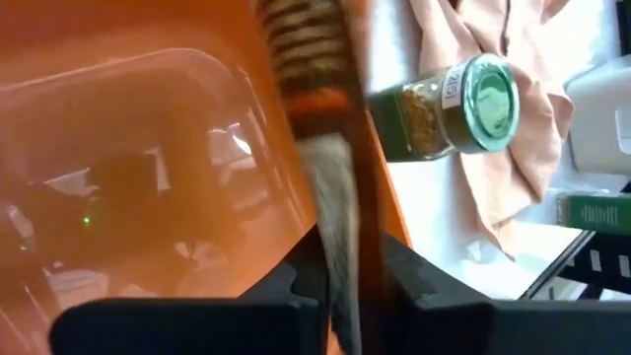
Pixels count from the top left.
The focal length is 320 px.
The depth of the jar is one hundred forty-one millimetres.
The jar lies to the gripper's right.
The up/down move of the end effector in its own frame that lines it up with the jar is thirty-five millimetres up.
